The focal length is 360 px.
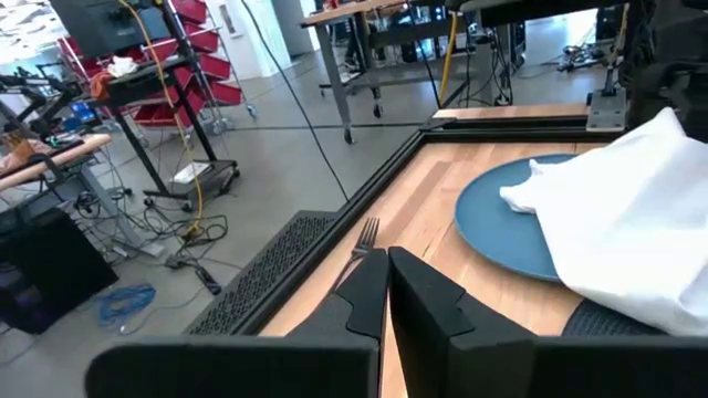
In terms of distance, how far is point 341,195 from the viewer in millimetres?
2287

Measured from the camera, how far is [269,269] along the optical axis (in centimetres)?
87.0

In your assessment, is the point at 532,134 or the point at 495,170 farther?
the point at 532,134

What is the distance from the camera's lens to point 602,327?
1.020 ft

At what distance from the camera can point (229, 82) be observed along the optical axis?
425.9cm

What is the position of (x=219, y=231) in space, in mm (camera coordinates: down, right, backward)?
(187, -876, -2285)

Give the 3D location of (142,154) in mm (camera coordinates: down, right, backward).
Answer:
(-349, -1559, -2583)

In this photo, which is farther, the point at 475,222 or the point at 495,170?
the point at 495,170

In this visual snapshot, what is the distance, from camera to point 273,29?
548.0 cm

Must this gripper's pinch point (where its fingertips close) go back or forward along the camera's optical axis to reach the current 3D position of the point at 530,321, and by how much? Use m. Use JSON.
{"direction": "forward", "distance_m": 0.228}

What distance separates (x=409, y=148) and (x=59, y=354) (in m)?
1.989

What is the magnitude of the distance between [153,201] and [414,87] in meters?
2.735

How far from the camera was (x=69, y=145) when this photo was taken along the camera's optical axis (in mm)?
1862

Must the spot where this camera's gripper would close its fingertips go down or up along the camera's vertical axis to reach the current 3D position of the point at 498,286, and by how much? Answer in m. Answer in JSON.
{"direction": "down", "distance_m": 0.071}

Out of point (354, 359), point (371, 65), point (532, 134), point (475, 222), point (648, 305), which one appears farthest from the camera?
point (371, 65)

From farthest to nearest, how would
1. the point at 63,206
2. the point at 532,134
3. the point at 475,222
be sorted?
the point at 63,206 > the point at 532,134 > the point at 475,222

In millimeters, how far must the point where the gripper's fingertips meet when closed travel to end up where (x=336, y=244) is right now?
411

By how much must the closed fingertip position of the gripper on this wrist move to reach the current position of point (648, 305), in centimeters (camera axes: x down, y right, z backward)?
(6.6, 23.0, -18.1)

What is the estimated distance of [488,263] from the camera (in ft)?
1.358

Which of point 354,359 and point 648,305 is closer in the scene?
point 354,359

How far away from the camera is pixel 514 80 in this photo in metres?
3.214

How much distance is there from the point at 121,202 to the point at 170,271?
131.5 cm

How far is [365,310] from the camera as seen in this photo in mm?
67

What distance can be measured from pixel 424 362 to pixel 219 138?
4.196 meters

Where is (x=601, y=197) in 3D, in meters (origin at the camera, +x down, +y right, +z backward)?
(-0.005, 0.258, -0.375)

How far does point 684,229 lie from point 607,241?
64 millimetres

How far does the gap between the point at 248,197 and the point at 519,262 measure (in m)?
2.405
